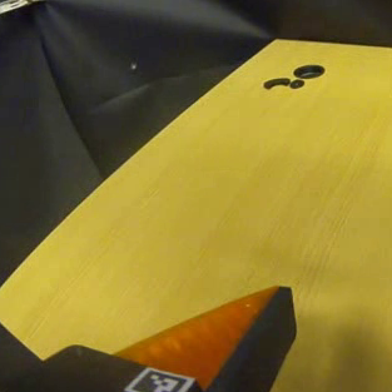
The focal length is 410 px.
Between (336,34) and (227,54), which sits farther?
(227,54)

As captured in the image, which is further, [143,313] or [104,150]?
[104,150]

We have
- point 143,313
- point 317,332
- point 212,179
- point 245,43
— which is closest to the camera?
point 317,332

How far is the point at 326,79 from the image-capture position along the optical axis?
0.555 metres

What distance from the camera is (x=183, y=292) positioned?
35.3 cm

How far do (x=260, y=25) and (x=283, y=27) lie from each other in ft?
0.144

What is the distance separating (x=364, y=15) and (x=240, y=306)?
59.4 cm

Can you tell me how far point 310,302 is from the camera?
0.306 meters

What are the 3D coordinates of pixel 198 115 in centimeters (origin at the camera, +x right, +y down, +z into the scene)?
(0.1, -12.5, 56.3)

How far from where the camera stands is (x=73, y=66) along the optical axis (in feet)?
2.348

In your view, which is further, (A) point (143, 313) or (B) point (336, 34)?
(B) point (336, 34)

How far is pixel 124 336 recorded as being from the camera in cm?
33.7

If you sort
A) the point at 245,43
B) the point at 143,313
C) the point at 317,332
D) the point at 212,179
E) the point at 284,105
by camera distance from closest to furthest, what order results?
the point at 317,332 → the point at 143,313 → the point at 212,179 → the point at 284,105 → the point at 245,43

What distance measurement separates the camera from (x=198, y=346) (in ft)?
0.412

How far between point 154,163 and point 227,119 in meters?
0.123

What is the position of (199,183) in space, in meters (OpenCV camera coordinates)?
(0.005, -0.015, 0.453)

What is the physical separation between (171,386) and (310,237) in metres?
0.281

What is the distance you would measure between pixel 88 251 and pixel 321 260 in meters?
0.243

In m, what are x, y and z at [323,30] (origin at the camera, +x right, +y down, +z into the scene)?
(0.201, -0.318, 0.602)

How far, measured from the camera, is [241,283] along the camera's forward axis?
0.342m

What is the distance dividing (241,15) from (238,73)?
0.430 ft

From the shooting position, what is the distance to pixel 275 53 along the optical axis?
66.6 cm

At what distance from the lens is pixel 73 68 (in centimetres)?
71.7
